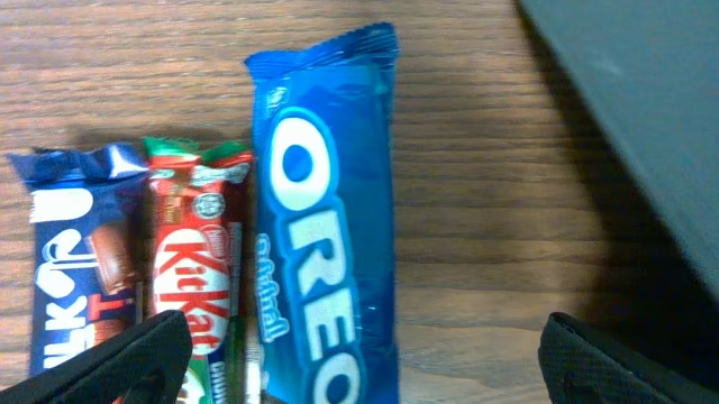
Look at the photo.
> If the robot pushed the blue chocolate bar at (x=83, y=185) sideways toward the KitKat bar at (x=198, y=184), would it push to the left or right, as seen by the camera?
right
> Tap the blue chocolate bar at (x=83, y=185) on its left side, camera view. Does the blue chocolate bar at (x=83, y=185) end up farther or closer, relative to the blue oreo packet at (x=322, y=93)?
closer
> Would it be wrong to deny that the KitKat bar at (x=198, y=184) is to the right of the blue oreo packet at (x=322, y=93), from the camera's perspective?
no
